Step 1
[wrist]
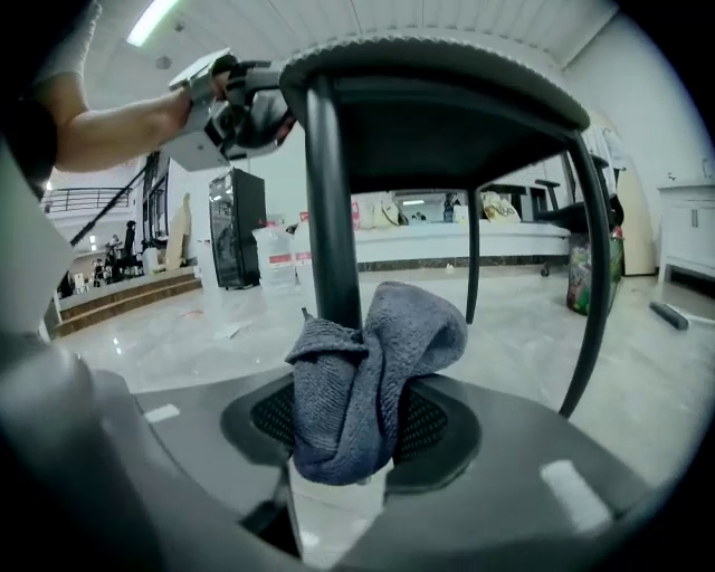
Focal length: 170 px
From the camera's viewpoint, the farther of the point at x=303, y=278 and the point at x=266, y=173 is the point at x=266, y=173.
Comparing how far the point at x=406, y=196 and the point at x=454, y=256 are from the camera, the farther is the point at x=406, y=196.
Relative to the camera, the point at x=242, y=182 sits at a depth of 1.20 metres.
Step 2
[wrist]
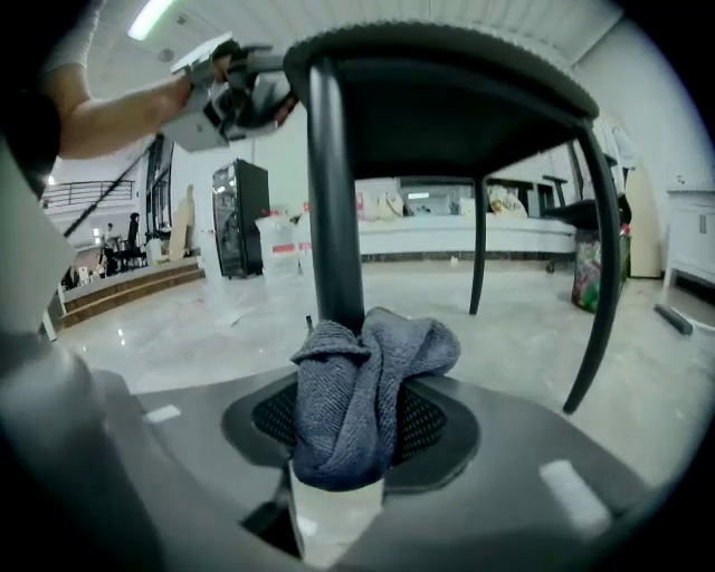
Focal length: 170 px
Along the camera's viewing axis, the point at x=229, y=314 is 0.58 metres out.
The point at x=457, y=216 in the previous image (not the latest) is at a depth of 1.43 metres.
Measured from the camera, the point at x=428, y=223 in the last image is 1.34 metres away.
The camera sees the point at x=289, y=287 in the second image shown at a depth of 0.92 metres.
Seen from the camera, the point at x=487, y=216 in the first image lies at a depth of 1.33 metres.
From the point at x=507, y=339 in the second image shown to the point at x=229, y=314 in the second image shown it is 0.90 metres.
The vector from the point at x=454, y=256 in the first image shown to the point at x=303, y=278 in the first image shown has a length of 1.28 metres.
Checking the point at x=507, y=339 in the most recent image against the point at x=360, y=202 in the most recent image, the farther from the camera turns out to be the point at x=360, y=202 in the most recent image.
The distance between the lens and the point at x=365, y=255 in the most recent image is 1.56 metres.
